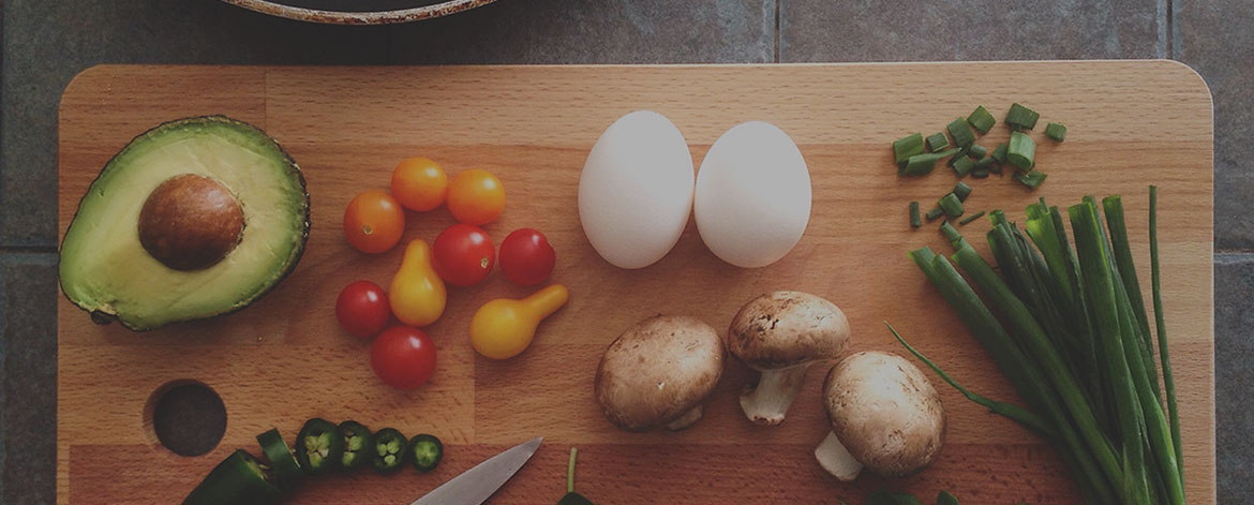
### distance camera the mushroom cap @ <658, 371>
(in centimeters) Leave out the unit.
45.1

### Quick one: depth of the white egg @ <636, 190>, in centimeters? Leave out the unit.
44.7

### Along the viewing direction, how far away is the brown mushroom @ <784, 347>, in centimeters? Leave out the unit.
44.6

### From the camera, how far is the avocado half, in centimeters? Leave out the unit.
43.1

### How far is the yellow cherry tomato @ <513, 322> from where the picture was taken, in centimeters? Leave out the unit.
47.0

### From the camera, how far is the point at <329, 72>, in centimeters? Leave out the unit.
48.6

